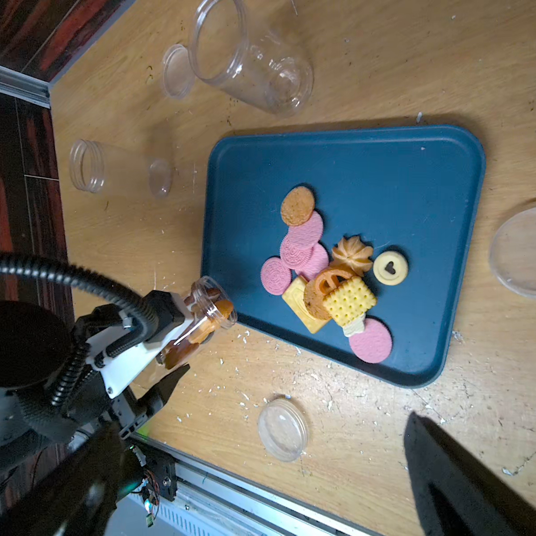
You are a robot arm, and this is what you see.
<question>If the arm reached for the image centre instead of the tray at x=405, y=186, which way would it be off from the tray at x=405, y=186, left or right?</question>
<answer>Left</answer>
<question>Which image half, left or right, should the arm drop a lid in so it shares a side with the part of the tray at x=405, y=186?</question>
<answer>Right</answer>
